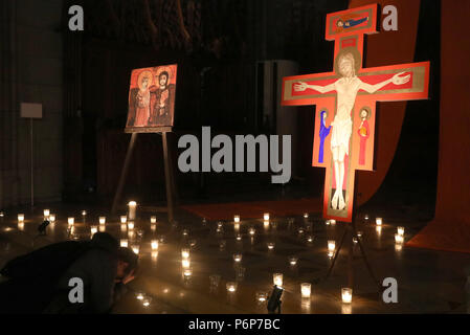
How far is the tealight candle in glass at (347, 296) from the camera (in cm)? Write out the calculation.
Edges: (346, 287), (346, 303)
Actual span ≈ 10.6 cm
Span in pixels = 303 - 287 = 16 px
Focal length ≈ 510 px
Depth = focal length * actual span / span in pixels = 510 * 10.6 / 16 = 337.9 cm
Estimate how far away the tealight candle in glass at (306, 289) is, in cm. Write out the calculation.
Edges: (305, 282), (305, 298)
Actual span ≈ 10.5 cm
Span in pixels = 298 - 282 = 16 px
Depth = focal length * actual span / span in pixels = 510 * 10.5 / 16 = 334.7 cm
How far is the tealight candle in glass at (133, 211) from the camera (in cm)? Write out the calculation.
Edges: (132, 200), (132, 220)
Actual span ≈ 24.0 cm
Span in pixels = 220 - 200 = 20 px
Depth = focal length * actual span / span in pixels = 510 * 24.0 / 20 = 612.0 cm
